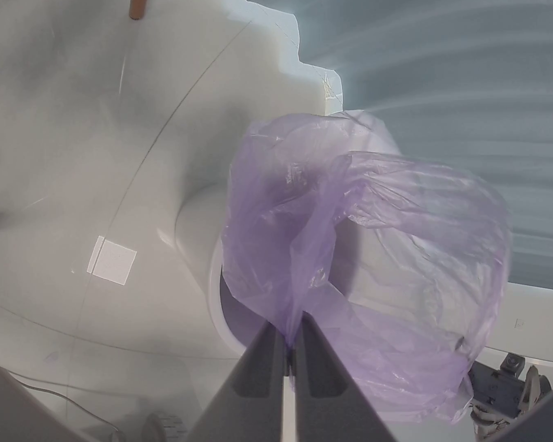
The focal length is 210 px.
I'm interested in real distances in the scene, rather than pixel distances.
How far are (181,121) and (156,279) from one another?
0.281 m

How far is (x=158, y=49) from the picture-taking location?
0.273m

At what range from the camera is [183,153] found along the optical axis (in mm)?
343

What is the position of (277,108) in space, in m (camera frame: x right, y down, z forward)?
(0.001, -0.261, 0.453)

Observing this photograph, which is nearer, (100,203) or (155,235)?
(100,203)

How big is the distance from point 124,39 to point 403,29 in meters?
0.570

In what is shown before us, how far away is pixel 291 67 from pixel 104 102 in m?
0.428

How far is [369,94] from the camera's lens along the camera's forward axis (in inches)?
19.42

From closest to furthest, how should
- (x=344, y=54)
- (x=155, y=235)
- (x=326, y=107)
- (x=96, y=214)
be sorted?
(x=96, y=214) < (x=155, y=235) < (x=344, y=54) < (x=326, y=107)

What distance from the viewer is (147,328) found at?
1.097 ft

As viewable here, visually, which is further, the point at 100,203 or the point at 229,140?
the point at 229,140

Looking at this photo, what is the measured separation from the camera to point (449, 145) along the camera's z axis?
0.502 metres

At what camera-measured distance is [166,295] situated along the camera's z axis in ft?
1.166

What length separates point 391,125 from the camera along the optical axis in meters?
0.578

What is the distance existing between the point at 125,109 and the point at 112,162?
89 millimetres

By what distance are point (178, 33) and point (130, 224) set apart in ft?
1.173

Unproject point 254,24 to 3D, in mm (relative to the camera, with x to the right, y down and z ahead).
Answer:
(-56, -456, 372)

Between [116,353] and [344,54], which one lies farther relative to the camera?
[344,54]

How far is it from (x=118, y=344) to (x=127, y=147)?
0.344 m

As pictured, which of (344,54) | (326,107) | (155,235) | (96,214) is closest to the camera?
(96,214)

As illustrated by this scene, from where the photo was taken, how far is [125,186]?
0.292 metres

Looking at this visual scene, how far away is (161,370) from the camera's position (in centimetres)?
35.0

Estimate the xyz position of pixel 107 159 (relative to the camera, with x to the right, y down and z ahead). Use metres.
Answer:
(-0.263, -0.091, 0.268)
